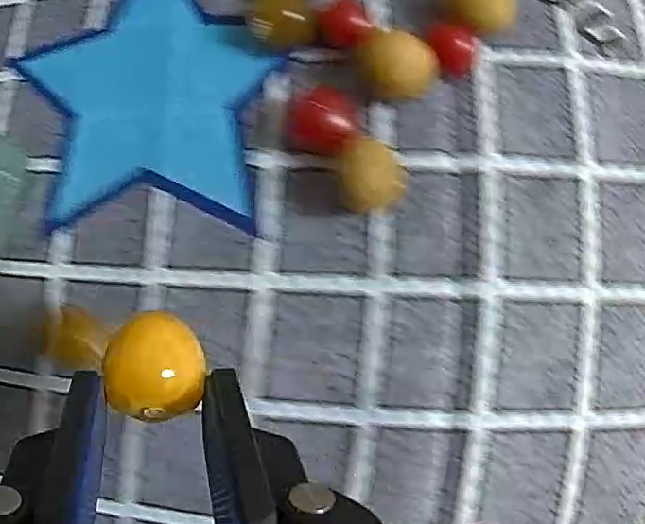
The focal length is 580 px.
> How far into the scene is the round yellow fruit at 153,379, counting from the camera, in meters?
Around 0.112 m
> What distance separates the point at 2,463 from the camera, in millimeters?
Around 193 mm
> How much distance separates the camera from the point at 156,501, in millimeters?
Around 189 mm
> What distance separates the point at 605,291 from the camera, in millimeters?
Around 193 mm
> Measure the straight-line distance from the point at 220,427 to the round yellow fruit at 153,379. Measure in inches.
Around 0.9 in
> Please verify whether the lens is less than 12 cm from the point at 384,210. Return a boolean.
False
